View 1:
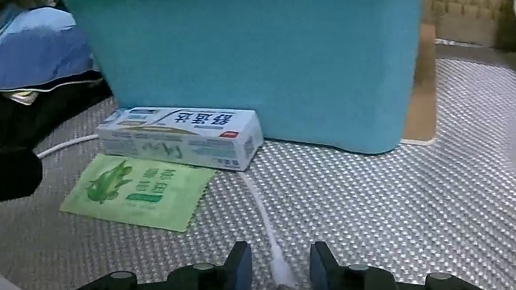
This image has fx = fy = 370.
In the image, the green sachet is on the left.
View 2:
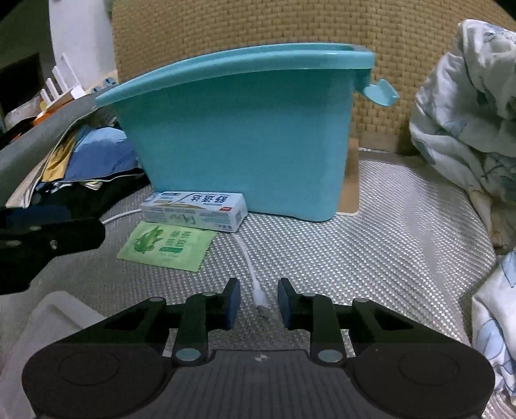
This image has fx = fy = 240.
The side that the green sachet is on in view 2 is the left.
